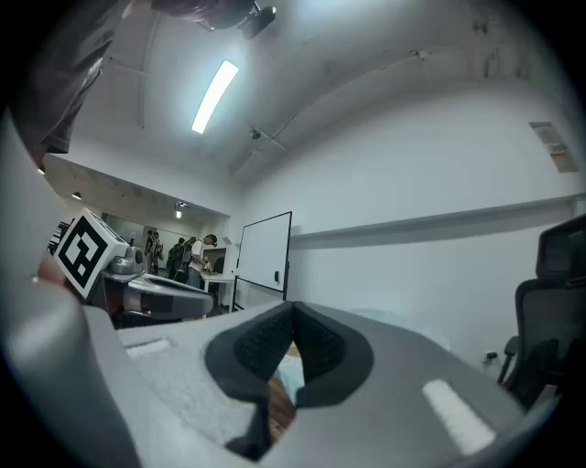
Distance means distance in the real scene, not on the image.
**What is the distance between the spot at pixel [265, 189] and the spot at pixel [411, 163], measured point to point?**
2.31 meters

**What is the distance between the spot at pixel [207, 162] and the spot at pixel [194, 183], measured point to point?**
0.67 meters

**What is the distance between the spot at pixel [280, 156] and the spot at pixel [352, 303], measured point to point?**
2.74 meters

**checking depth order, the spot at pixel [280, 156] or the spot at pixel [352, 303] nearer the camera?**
The spot at pixel [352, 303] is nearer the lens.

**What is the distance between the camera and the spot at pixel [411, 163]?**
0.92 meters, roughly.

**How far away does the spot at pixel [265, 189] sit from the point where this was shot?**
I'd say 2.58 meters.

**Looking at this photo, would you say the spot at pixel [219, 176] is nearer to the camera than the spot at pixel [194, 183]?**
nope

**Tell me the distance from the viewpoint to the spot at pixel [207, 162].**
About 2.82 meters.

